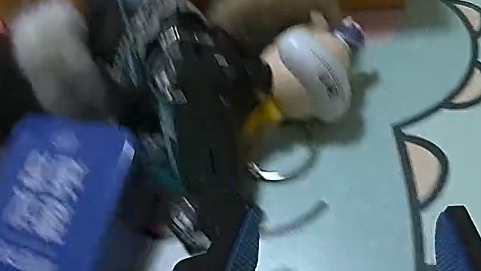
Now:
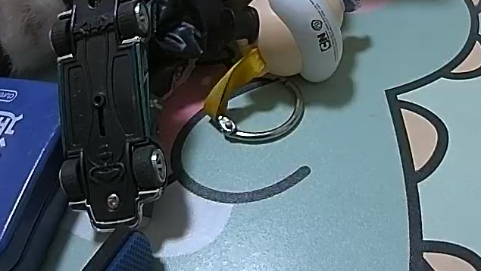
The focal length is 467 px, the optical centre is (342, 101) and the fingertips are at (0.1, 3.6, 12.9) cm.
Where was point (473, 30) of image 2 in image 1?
[473, 57]
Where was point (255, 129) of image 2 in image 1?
[277, 169]
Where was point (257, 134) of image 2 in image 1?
[279, 174]
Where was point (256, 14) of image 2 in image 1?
[269, 69]
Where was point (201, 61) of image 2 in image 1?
[223, 106]
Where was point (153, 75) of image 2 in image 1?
[188, 128]
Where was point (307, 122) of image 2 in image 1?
[323, 161]
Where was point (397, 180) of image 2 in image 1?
[402, 211]
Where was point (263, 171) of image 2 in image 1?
[285, 207]
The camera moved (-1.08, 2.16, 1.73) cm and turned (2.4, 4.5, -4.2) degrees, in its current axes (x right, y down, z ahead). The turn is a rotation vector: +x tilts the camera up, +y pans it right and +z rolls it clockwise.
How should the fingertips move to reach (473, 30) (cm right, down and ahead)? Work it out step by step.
Same point in image 1: (473, 57)
Lens distortion: small
Corrected for the turn = (473, 57) rotated by (-2.4, -4.5, 4.2) degrees = (436, 85)
Disparity in y = 85 - 30 = 55 px
Pixels from centre = 85 - 101 = -16 px
Depth = (focal length * move down - pixels from centre * move ahead) / disparity = (467 * 2.16 - (-16) * 1.73) / 55 = (1008.72 - (-27.68)) / 55 = 1036.4 / 55 = 18.8 cm
Right of the camera: about 5.5 cm
Down from the camera: about -2.9 cm
Offset = (right, down, depth) - fingertips = (5.5, -2.9, 18.8) - (0.1, 3.6, 12.9) = (5.4, -6.5, 5.9) cm
Between the fingers? no
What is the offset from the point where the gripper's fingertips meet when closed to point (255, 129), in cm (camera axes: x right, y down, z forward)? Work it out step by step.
Same point in image 1: (277, 169)
Lens distortion: small
Corrected for the turn = (277, 169) rotated by (-2.4, -4.5, 4.2) degrees = (233, 184)
Disparity in y = 184 - 129 = 55 px
Pixels from centre = 184 - 101 = 83 px
Depth = (focal length * move down - pixels from centre * move ahead) / disparity = (467 * 2.16 - 83 * 1.73) / 55 = (1008.72 - 143.59) / 55 = 865.13 / 55 = 15.7 cm
Right of the camera = (x - centre x) * depth / focal length = (255 - 342) * 15.7 / 467 = -2.9 cm
Down from the camera = (y - centre y) * depth / focal length = (129 - 101) * 15.7 / 467 = 0.9 cm
Offset = (right, down, depth) - fingertips = (-2.9, 0.9, 15.7) - (0.1, 3.6, 12.9) = (-3.0, -2.7, 2.8) cm
Between the fingers? no
